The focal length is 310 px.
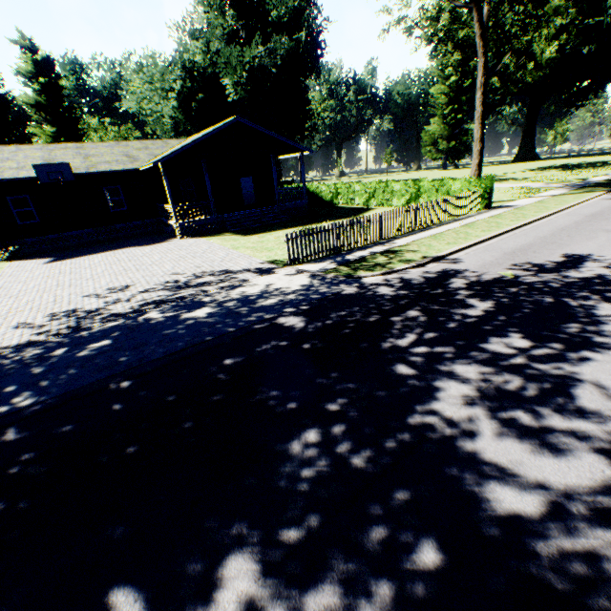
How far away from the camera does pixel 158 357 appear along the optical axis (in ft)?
21.2

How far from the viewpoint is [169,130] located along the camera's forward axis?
131 feet

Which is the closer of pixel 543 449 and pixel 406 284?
pixel 543 449

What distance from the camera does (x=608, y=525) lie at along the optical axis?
9.58 ft

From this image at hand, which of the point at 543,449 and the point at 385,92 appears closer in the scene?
the point at 543,449

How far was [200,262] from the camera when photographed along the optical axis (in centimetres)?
1380

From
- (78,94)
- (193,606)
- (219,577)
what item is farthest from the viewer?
(78,94)

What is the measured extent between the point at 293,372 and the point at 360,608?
3.36 metres

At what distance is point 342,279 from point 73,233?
66.0 ft

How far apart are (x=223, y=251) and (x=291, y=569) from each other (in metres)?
14.0

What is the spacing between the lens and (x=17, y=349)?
24.7ft

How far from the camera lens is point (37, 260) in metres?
18.0

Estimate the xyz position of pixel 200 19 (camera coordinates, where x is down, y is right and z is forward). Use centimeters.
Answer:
(-3276, -1209, 3500)

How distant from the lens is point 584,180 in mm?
26312

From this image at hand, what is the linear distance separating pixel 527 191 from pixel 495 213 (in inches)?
440

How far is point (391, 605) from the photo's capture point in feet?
8.35

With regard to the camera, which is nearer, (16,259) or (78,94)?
(16,259)

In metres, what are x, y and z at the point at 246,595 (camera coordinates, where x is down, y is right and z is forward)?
(2.56, -0.52, 2.70)

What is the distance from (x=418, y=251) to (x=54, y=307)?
12833 millimetres

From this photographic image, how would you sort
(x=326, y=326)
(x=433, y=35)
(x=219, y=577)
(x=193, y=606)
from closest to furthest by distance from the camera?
(x=193, y=606)
(x=219, y=577)
(x=326, y=326)
(x=433, y=35)

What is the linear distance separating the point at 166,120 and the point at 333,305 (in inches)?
1706

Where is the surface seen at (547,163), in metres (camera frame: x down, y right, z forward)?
(-25.29, 43.17, 54.50)

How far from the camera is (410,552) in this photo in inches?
113
